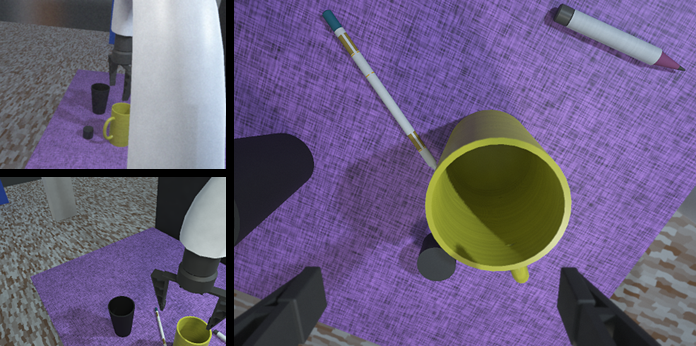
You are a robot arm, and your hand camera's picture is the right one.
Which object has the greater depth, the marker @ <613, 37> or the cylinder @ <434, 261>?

It's the cylinder.

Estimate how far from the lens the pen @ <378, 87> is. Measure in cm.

23.9cm from the camera.

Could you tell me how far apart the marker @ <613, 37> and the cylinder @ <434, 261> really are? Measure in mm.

That's roughly 218mm.

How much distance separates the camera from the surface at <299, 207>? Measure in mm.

The camera is 282mm from the surface at <299, 207>.

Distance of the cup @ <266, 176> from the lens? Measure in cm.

Maybe 19.9cm.

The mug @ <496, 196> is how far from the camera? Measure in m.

0.250m, roughly.

